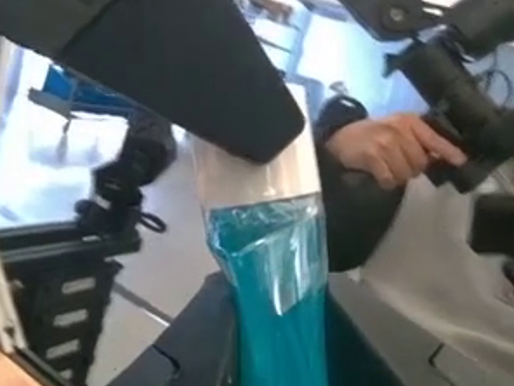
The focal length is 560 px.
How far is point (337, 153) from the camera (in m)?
0.57
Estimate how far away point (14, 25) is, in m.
0.09
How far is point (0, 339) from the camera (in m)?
0.45
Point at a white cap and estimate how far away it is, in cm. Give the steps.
Position in the image: (237, 183)
Edge pixels: (196, 175), (314, 154)
Apparent size = sqrt((314 - 196)^2 + (175 - 154)^2) = 120 px
True size ≈ 2.1 cm
Distance = focal length * true size / apparent size = 560 * 2.1 / 120 = 9.8 cm
